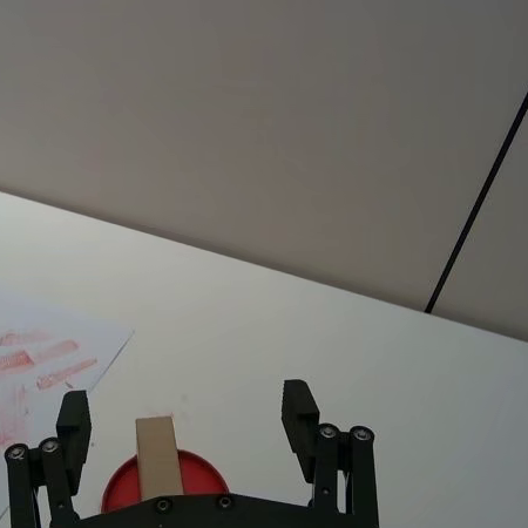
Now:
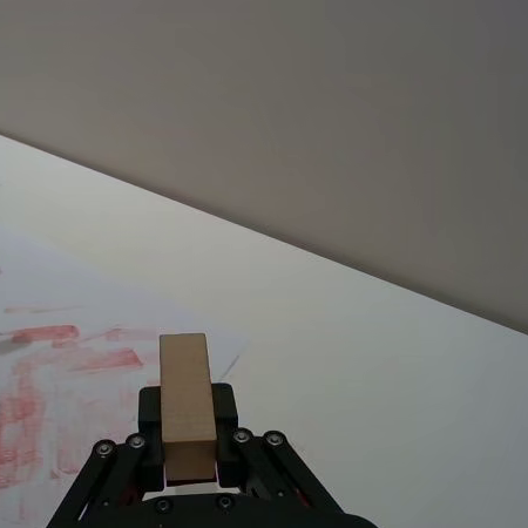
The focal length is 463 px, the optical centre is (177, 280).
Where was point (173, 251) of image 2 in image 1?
[63, 258]
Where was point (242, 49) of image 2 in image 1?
[109, 66]
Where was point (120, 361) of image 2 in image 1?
[13, 364]
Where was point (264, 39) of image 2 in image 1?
[127, 56]
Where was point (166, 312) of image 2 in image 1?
[56, 314]
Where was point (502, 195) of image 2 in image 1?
[339, 182]
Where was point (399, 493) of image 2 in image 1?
[261, 441]
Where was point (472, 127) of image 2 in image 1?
[307, 126]
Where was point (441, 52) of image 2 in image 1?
[274, 64]
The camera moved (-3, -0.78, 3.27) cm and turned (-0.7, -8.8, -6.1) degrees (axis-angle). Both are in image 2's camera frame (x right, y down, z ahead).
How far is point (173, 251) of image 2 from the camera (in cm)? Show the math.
Match in image 1: (63, 258)
Lens distortion: small
Without the rotation = (63, 258) rotated by (0.7, 8.8, 6.1) degrees = (139, 245)
Disparity in x = 139 - 173 = -34 px
Pixels from centre = 139 - 177 = -38 px
Depth = (focal length * move right - pixels from centre * move ahead) / disparity = (463 * (-3) - (-38) * 3.27) / (-34) = (-1389 - (-124.26)) / (-34) = -1264.74 / (-34) = 37.2 cm
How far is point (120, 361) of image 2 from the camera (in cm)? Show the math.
Match in image 1: (13, 364)
Lens distortion: small
Without the rotation = (13, 364) rotated by (0.7, 8.8, 6.1) degrees = (82, 341)
Disparity in x = 82 - 120 = -38 px
Pixels from centre = 82 - 177 = -95 px
Depth = (focal length * move right - pixels from centre * move ahead) / disparity = (463 * (-3) - (-95) * 3.27) / (-38) = (-1389 - (-310.65)) / (-38) = -1078.35 / (-38) = 28.4 cm
